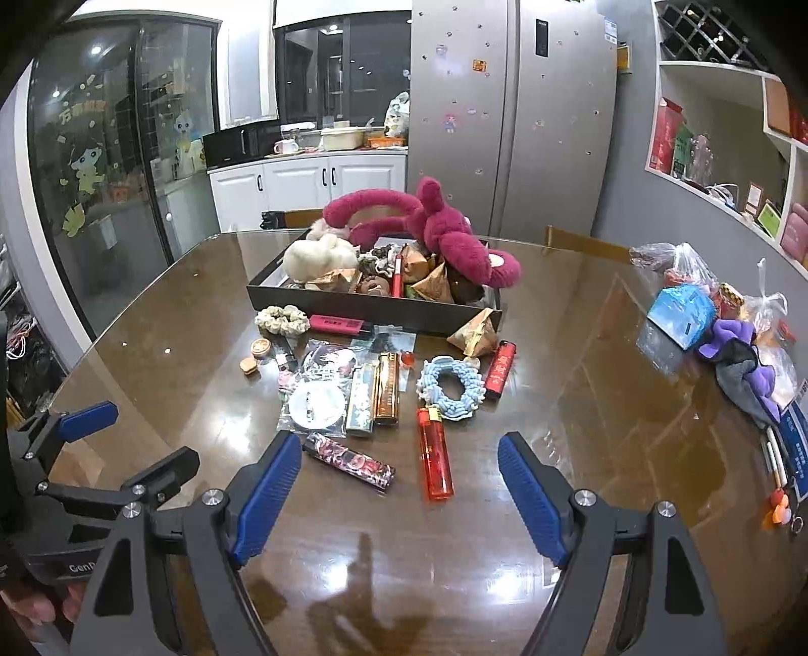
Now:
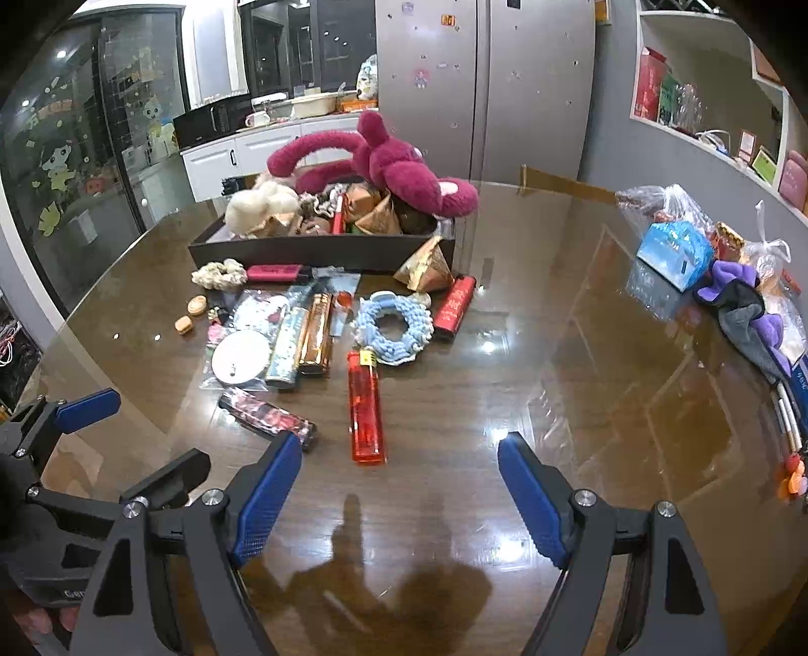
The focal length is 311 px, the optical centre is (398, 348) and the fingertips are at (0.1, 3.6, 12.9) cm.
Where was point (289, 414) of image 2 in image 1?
[372, 460]
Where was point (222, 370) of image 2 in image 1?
[300, 415]
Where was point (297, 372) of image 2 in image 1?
[374, 423]
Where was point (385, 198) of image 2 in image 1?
[439, 265]
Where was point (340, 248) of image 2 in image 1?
[399, 308]
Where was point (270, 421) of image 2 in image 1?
[356, 465]
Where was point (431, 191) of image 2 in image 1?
[484, 266]
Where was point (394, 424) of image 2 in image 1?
[456, 469]
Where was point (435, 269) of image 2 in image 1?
[486, 339]
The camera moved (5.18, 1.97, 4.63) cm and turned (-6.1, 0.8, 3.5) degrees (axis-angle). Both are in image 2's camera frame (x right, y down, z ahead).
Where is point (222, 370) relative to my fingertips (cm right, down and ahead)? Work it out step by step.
In image 1: (300, 415)
Lens distortion: too large to triangulate
Depth: about 21.8 cm
Right of the camera: about -14.0 cm
Down from the camera: about 1.7 cm
From the fingertips = (right, down, depth) - fingertips = (-14.0, 1.7, 21.8) - (0.1, 3.6, 12.9) = (-14.1, -1.9, 8.9) cm
Between the fingers? no
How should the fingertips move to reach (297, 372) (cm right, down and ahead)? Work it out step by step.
In image 1: (374, 423)
Lens distortion: small
With the camera's turn undone = (374, 423) rotated by (6.1, -0.8, -3.5) degrees = (374, 390)
Shift in x = 374 - 297 = 77 px
Pixels from centre = 374 - 398 = -24 px
Depth = (focal length * move right - pixels from centre * move ahead) / shift = (311 * 5.18 - (-24) * 4.63) / 77 = (1610.98 - (-111.12)) / 77 = 1722.1 / 77 = 22.4 cm
Right of the camera: about -7.5 cm
Down from the camera: about 1.8 cm
From the fingertips = (right, down, depth) - fingertips = (-7.5, 1.8, 22.4) - (0.1, 3.6, 12.9) = (-7.6, -1.8, 9.5) cm
Between the fingers? no
